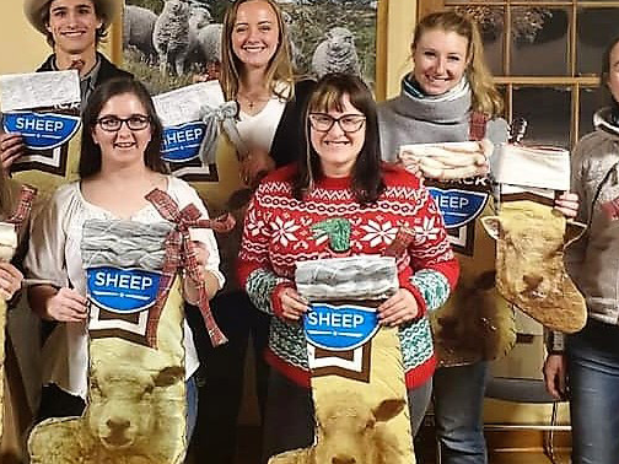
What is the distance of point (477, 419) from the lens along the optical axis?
2400mm

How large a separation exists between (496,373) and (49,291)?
1815mm

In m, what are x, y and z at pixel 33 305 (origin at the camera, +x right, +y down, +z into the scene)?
(-0.54, 0.14, 1.94)

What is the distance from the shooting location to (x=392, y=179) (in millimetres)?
2019

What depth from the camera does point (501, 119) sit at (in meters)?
2.37

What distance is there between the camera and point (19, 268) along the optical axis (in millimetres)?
1969

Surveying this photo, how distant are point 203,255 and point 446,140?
2.17 ft

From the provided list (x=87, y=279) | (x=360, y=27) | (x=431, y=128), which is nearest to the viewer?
(x=87, y=279)

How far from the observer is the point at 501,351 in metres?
2.35

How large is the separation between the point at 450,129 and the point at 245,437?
4.74 feet

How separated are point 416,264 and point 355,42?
132 centimetres

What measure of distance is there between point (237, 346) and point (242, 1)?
83cm

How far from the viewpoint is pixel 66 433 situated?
1.90 metres

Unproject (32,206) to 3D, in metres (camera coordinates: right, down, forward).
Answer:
(-0.55, -0.05, 1.97)

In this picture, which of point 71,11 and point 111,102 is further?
point 71,11

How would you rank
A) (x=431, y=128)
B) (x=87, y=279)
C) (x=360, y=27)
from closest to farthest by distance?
(x=87, y=279) → (x=431, y=128) → (x=360, y=27)

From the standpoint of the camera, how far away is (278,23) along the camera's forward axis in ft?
7.55

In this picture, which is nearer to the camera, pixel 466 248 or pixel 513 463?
pixel 466 248

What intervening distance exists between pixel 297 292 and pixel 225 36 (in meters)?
0.72

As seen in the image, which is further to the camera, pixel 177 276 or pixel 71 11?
pixel 71 11

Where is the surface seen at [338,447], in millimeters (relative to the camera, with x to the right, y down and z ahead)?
(53, 399, 1892)

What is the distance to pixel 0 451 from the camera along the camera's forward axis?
6.15 feet

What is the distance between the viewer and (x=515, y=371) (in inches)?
132
